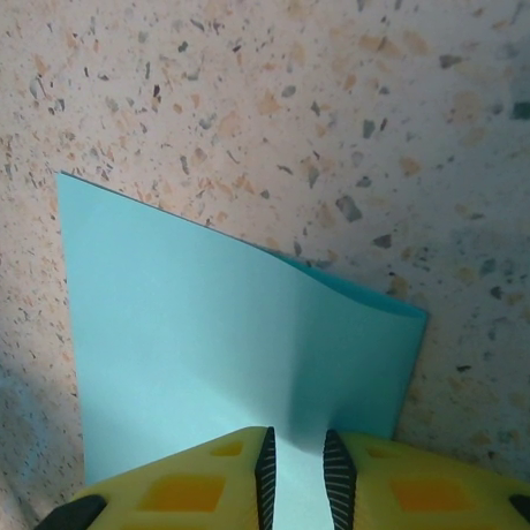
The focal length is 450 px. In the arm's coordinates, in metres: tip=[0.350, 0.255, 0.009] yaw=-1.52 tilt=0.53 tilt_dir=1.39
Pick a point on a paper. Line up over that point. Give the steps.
Paper: at (209, 337)
Spot straight below the gripper: (310, 442)
Gap right in the image ≈ -0.026 m
Gap up in the image ≈ 0.018 m
Image right, in the arm's axes = (cos(yaw), sin(yaw)) = (cos(-1.52), sin(-1.52)) = (0.051, -0.999)
Image up, in the arm's axes = (-sin(yaw), cos(yaw)) = (0.999, 0.051)
Move = gap right · image right + gap up · image up = -0.026 · (0.051, -0.999) + 0.018 · (0.999, 0.051) = (0.017, 0.027) m
Target = tip + move = (0.350, 0.255) + (0.017, 0.027) = (0.367, 0.282) m
Distance to move = √(0.017² + 0.027²) = 0.032 m
Already lined up (within 0.02 m)? 0.032 ≥ 0.02, so no
